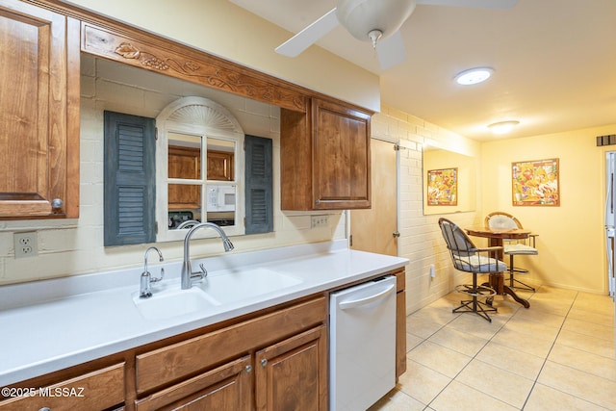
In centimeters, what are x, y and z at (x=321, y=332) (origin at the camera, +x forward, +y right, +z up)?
(139, 7, -64)

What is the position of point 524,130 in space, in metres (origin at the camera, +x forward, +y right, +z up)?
(3.88, 3.03, 1.05)

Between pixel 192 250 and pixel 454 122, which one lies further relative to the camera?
pixel 454 122

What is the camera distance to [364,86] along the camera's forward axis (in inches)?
84.4

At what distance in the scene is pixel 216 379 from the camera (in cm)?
104

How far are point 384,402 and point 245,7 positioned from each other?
250cm

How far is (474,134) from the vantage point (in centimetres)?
412

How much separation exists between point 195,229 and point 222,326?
588 millimetres

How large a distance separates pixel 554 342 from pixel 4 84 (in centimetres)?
393

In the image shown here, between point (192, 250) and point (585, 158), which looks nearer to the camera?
point (192, 250)

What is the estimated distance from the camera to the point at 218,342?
40.8 inches

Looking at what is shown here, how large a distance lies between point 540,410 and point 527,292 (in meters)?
2.72

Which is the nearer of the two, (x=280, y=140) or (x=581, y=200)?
(x=280, y=140)

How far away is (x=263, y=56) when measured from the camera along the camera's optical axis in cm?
155

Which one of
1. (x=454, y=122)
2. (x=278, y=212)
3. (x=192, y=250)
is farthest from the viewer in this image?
(x=454, y=122)

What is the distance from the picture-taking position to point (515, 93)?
2594mm

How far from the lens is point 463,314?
3133 mm

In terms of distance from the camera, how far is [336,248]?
2309 millimetres

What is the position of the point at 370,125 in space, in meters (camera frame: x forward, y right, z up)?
(2.23, 0.50, 0.64)

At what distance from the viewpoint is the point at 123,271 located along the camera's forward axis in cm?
135

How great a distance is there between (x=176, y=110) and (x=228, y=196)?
0.57 m

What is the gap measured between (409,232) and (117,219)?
2.77 m

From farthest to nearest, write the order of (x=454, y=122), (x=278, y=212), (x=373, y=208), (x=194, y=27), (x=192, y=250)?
1. (x=454, y=122)
2. (x=373, y=208)
3. (x=278, y=212)
4. (x=192, y=250)
5. (x=194, y=27)
